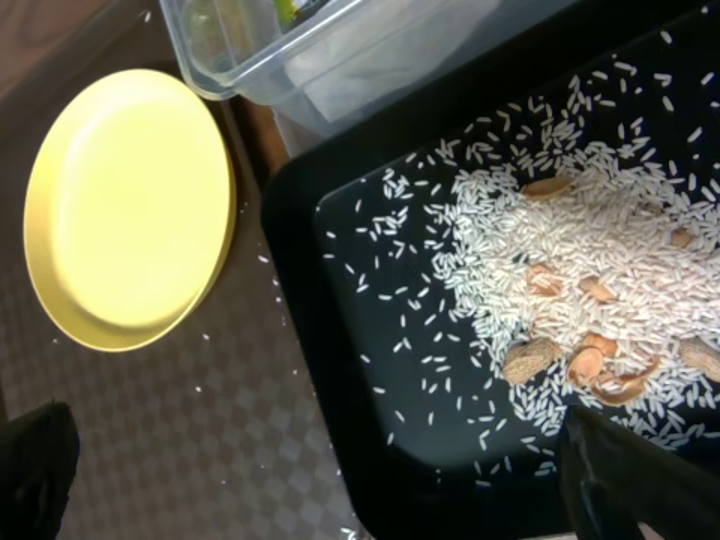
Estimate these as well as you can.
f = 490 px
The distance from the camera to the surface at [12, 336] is 362 millimetres.
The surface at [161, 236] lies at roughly 305 millimetres from the camera.
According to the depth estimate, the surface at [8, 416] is 359 millimetres from the camera.
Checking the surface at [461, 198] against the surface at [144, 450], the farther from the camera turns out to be the surface at [144, 450].
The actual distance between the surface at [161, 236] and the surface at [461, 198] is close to 189 millimetres.
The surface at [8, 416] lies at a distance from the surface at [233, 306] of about 235 millimetres.
